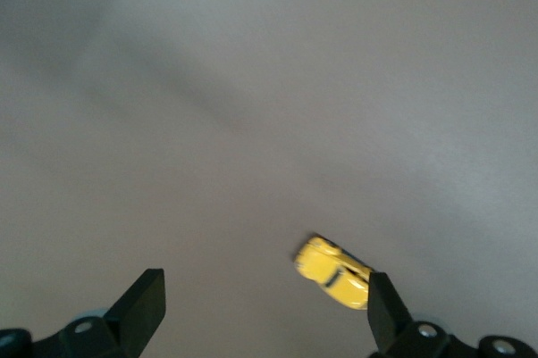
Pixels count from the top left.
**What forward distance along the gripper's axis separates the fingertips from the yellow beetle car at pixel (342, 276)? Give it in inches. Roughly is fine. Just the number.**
8

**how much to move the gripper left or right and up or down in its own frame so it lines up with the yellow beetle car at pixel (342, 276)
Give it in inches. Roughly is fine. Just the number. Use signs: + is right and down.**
[+3, +3]

